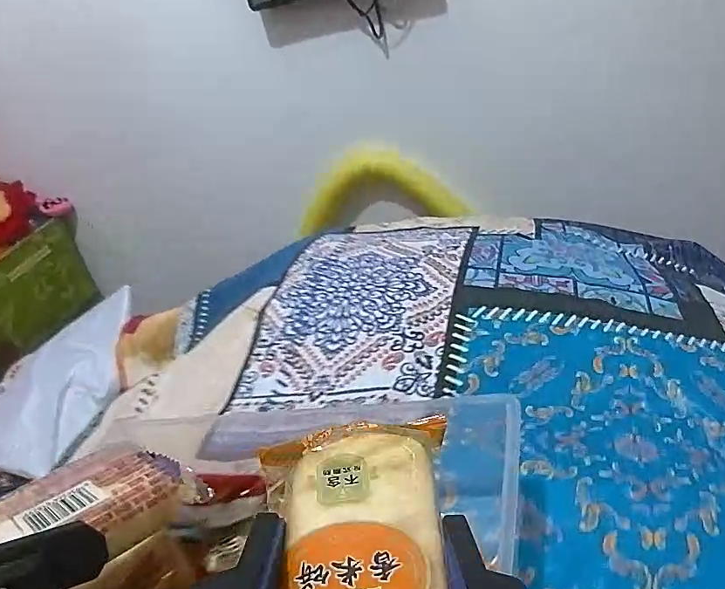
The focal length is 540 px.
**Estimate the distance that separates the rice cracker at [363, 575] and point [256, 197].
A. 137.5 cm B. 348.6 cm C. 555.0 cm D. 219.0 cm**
A. 137.5 cm

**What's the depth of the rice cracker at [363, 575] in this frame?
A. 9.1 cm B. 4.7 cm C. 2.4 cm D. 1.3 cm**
A. 9.1 cm

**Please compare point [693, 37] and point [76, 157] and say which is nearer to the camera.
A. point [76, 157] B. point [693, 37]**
B. point [693, 37]

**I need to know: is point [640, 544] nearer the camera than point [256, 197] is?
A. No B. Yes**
B. Yes

